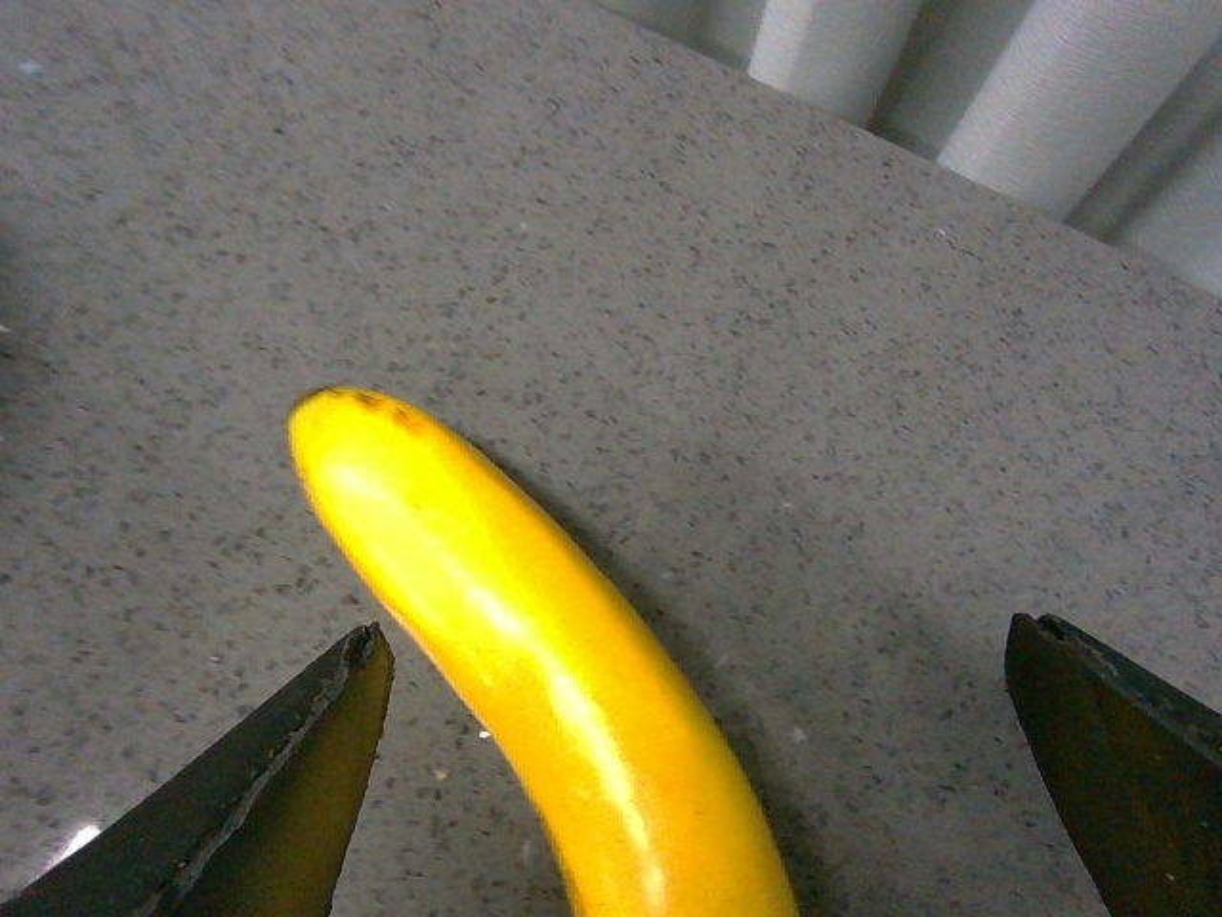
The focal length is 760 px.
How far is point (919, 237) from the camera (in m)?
0.230
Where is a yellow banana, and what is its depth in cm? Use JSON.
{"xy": [638, 788], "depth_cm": 12.8}
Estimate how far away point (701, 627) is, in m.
0.177
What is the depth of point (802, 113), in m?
0.250
